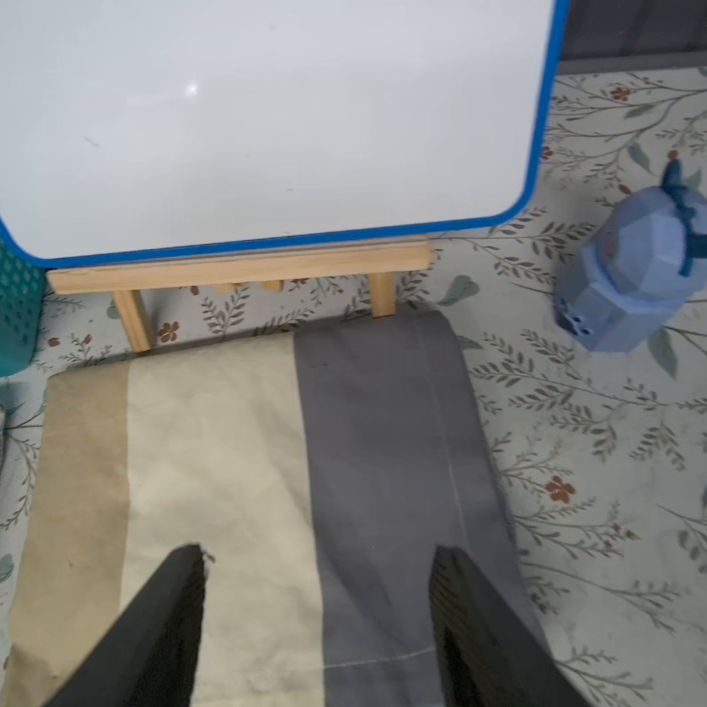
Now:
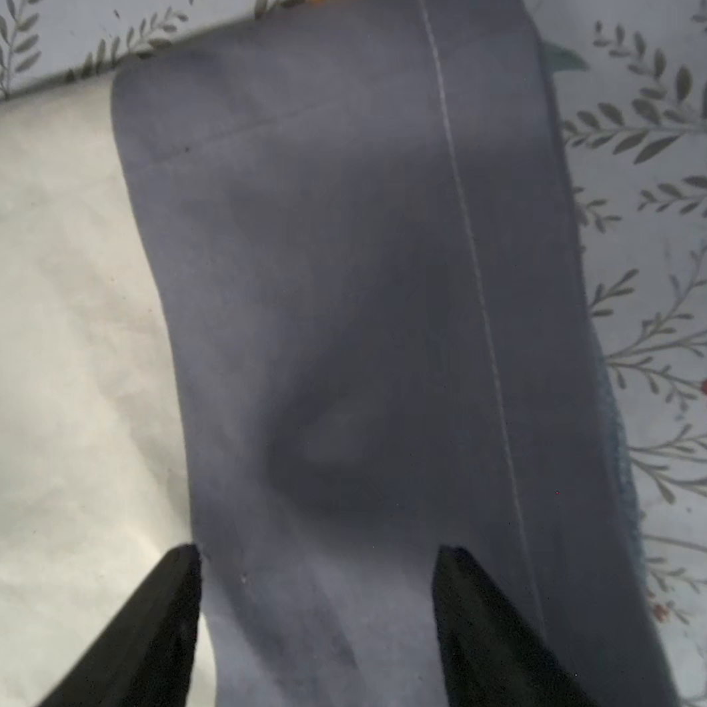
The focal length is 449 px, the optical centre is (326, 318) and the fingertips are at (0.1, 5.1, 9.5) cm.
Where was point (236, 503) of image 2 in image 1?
[334, 522]
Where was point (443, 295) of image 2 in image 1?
[426, 430]
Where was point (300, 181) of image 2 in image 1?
[371, 381]
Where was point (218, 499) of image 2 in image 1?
[326, 520]
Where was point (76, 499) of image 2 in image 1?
[246, 526]
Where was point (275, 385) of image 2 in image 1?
[354, 467]
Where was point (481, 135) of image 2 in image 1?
[439, 373]
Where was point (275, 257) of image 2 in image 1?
[358, 409]
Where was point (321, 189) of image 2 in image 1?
[377, 384]
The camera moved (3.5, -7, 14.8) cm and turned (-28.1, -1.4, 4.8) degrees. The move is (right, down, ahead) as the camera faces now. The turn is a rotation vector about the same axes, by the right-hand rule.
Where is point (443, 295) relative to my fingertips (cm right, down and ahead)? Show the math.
Same point in image 1: (426, 430)
Lens distortion: small, but non-square pixels can throw off triangulation
Depth ≈ 10.7 cm
Right of the camera = (x - centre x) × depth / focal length = (443 - 326) × 10.7 / 449 = 2.8 cm
Down from the camera = (y - centre y) × depth / focal length = (295 - 318) × 10.7 / 449 = -0.5 cm
Offset = (right, down, depth) - fingertips = (2.8, -0.5, 10.7) - (0.1, 5.1, 9.5) = (2.7, -5.6, 1.2) cm
Is that point where the fingertips would close? no
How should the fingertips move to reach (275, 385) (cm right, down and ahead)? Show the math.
Same point in image 1: (354, 467)
Lens distortion: small, but non-square pixels can throw off triangulation
Depth ≈ 10.9 cm
Right of the camera = (x - centre x) × depth / focal length = (275 - 326) × 10.9 / 449 = -1.2 cm
Down from the camera = (y - centre y) × depth / focal length = (385 - 318) × 10.9 / 449 = 1.6 cm
Offset = (right, down, depth) - fingertips = (-1.2, 1.6, 10.9) - (0.1, 5.1, 9.5) = (-1.3, -3.5, 1.4) cm
Is that point where the fingertips would close? no
